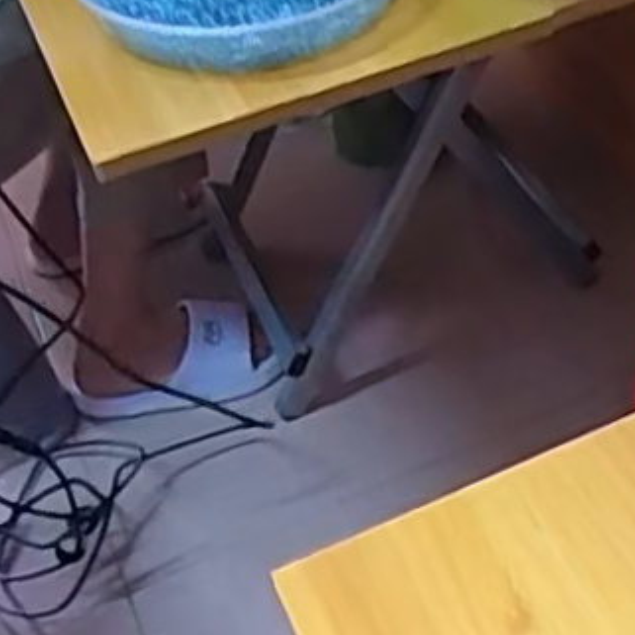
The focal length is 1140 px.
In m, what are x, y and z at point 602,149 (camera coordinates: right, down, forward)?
(0.269, -0.159, 1.057)

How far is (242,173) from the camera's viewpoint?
44.55 inches

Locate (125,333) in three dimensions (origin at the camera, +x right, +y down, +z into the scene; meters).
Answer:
(-0.170, 0.014, 1.029)

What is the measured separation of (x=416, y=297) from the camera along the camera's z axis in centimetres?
114.8

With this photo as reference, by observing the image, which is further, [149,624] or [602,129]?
[602,129]

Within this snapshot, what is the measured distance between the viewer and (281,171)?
3.704 ft

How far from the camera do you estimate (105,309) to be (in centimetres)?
101.1

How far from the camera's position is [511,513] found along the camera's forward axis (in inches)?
17.27

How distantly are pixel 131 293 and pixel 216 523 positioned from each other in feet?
0.705

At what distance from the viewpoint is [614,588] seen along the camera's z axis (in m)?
0.420

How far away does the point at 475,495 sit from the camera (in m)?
0.446

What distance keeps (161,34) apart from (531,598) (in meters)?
0.359

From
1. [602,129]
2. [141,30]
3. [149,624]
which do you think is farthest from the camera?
[602,129]

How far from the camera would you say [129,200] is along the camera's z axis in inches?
39.10

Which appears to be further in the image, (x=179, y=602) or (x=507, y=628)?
(x=179, y=602)

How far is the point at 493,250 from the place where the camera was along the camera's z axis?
113.2 centimetres

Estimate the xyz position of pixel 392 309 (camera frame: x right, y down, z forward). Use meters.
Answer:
(0.077, -0.008, 1.148)

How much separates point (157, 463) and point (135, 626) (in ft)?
0.456

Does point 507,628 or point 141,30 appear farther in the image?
point 141,30

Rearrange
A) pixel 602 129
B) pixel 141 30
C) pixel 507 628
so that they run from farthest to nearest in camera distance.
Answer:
pixel 602 129 > pixel 141 30 > pixel 507 628

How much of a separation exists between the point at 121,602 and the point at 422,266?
43.8 cm

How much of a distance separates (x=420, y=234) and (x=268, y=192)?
0.158 meters

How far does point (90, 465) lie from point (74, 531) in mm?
130
